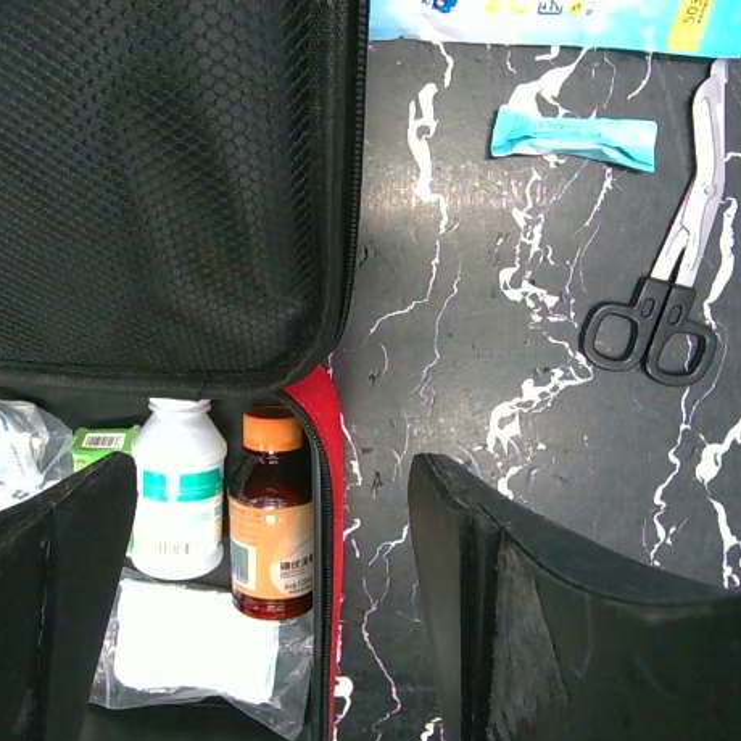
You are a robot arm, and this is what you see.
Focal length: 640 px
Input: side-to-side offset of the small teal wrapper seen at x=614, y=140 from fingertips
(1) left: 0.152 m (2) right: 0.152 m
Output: 2
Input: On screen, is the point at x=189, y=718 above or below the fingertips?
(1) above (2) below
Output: 2
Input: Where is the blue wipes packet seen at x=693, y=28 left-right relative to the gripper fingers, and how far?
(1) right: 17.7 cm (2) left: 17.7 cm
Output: 1
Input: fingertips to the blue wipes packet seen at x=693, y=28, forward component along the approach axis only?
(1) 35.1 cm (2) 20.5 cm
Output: 2
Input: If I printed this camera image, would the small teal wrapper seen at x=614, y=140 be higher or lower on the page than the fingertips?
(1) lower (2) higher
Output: 2
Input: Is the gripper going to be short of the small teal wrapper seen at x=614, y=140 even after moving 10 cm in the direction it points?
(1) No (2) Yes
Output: 2
